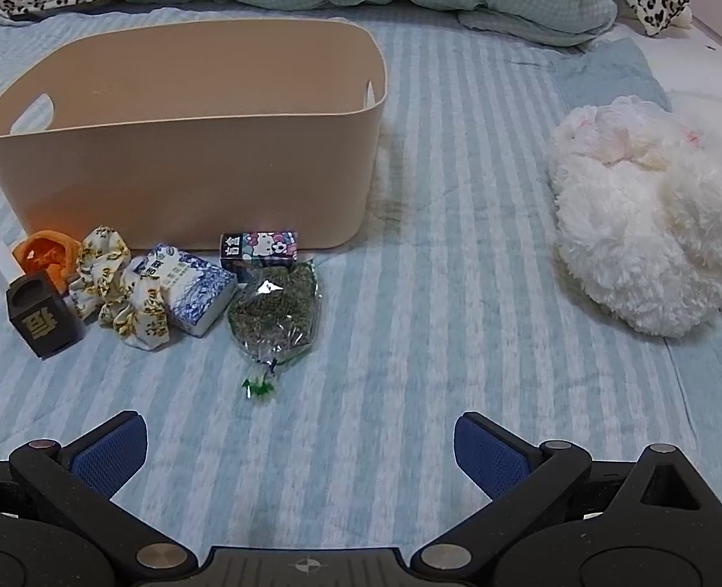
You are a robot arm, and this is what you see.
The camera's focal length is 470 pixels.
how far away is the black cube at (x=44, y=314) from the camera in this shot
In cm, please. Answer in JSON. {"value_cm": 25.1}
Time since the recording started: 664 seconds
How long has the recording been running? The recording has been running for 664 seconds.
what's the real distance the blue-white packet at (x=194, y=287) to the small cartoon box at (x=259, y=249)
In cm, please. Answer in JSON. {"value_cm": 5.0}
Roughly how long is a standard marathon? About 42 kilometres
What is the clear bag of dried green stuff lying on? The clear bag is lying on the bedding.
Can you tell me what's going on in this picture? A gripper faces a striped bed holding a beige bin, a row of small items such as a scrunchie and little boxes, and a fluffy white object off to the right.
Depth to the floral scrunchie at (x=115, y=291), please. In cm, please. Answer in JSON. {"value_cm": 27.0}
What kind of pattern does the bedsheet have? Light blue and white stripes
